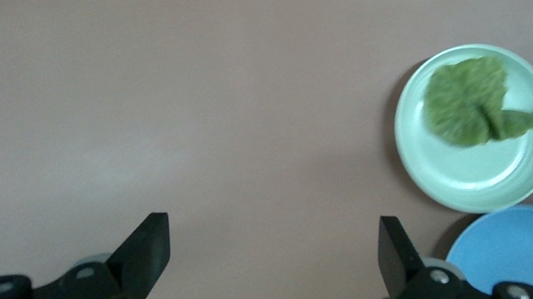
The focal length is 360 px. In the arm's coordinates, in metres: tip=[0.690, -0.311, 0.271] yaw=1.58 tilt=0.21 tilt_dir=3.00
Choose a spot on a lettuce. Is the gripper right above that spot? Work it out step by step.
Lettuce: pixel (469, 102)
Going straight down, the gripper lands at: (282, 175)
Offset right in the picture ≈ 0.230 m
Offset up in the picture ≈ 0.084 m
Picture right, in the arm's axes = (cos(yaw), sin(yaw)) = (cos(1.58), sin(1.58)) = (-0.009, 1.000)
Picture up, in the arm's axes = (-sin(yaw), cos(yaw)) = (-1.000, -0.009)
Move = offset right × picture right + offset up × picture up = 0.230 × (-0.009, 1.000) + 0.084 × (-1.000, -0.009) = (-0.086, 0.229) m
Target = tip + move = (0.690, -0.311) + (-0.086, 0.229) = (0.604, -0.082) m
Length of the move = √((-0.086)² + 0.229²) = 0.245 m
Lined up (within 0.02 m)? 0.245 ≥ 0.02, so no
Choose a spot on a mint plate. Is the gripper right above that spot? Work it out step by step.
Mint plate: pixel (515, 177)
Going straight down, the gripper lands at: (282, 175)
Offset right in the picture ≈ 0.283 m
Offset up in the picture ≈ -0.009 m
Picture right, in the arm's axes = (cos(yaw), sin(yaw)) = (cos(1.58), sin(1.58)) = (-0.009, 1.000)
Picture up, in the arm's axes = (-sin(yaw), cos(yaw)) = (-1.000, -0.009)
Move = offset right × picture right + offset up × picture up = 0.283 × (-0.009, 1.000) + (-0.009) × (-1.000, -0.009) = (0.006, 0.283) m
Target = tip + move = (0.690, -0.311) + (0.006, 0.283) = (0.696, -0.028) m
Length of the move = √(0.006² + 0.283²) = 0.283 m
Lined up (within 0.02 m)? 0.283 ≥ 0.02, so no
